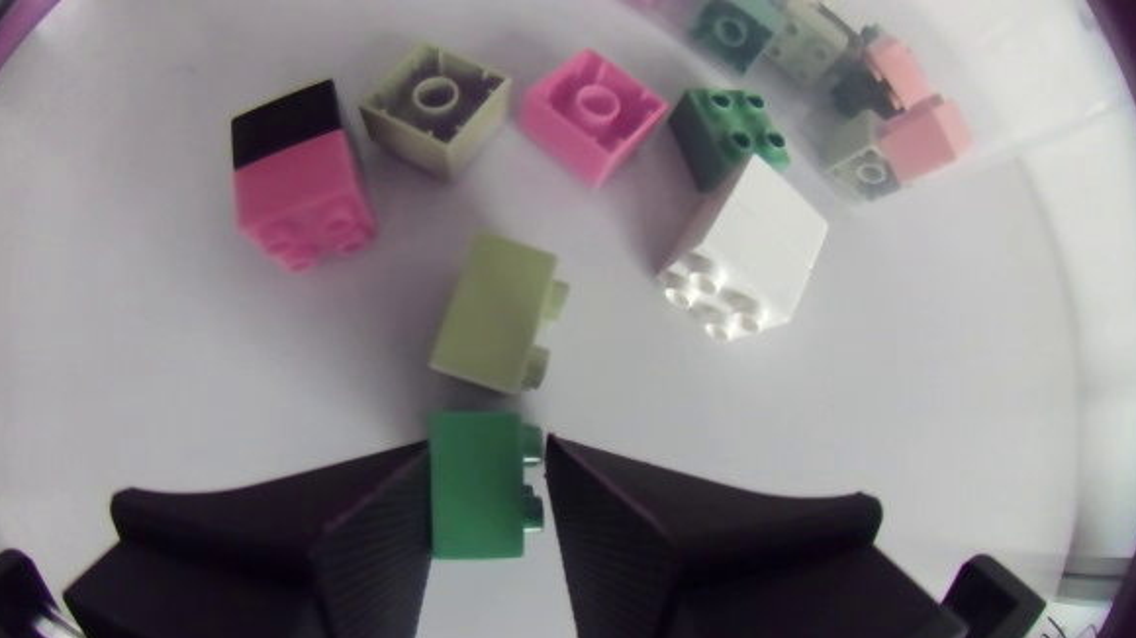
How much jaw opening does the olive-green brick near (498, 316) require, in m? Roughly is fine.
About 0.02 m.
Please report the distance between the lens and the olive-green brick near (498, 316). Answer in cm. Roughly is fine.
The depth is 9 cm.
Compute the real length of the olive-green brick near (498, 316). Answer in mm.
That's around 31 mm.
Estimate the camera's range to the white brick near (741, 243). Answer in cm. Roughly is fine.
The camera is 10 cm from the white brick near (741, 243).
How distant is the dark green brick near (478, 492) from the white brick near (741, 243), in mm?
Looks like 86 mm.
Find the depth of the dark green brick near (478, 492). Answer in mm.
The camera is 86 mm from the dark green brick near (478, 492).
